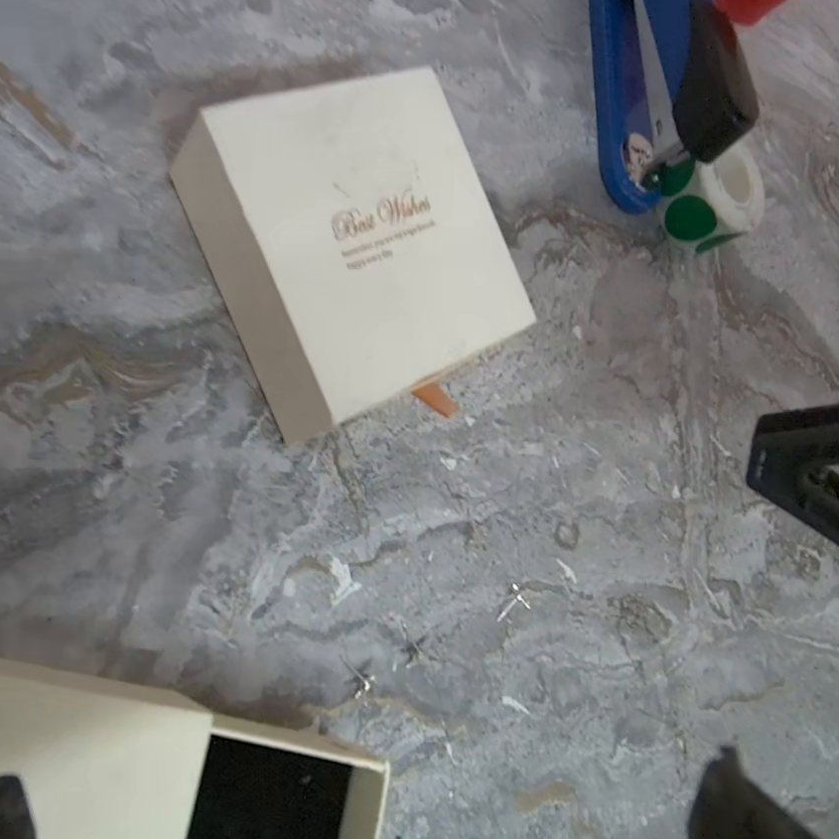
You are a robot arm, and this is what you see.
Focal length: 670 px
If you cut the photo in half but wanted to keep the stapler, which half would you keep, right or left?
right
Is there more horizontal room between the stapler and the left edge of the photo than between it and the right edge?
yes
